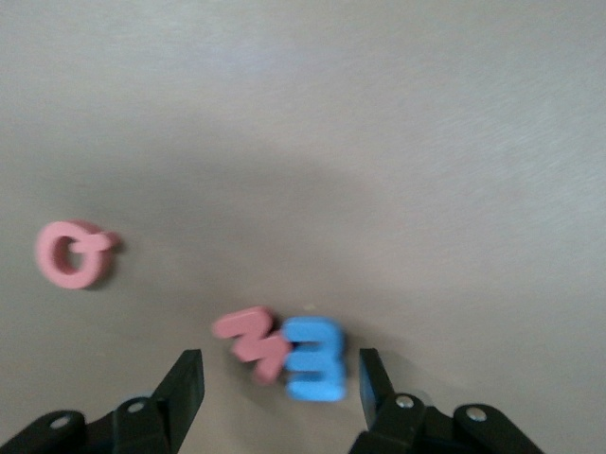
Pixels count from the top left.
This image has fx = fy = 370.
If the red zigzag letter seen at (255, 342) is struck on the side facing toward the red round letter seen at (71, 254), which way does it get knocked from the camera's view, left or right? right
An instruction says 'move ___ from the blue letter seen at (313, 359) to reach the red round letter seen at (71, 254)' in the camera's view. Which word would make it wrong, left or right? right
